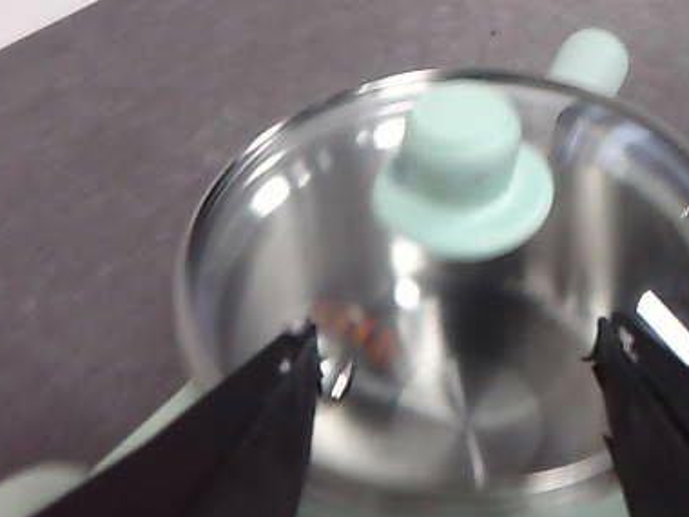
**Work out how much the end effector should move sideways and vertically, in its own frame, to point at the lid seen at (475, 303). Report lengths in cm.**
Right 0.6 cm and down 8.2 cm

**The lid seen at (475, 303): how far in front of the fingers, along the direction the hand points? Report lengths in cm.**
13.7 cm

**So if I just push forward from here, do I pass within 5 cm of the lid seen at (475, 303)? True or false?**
False

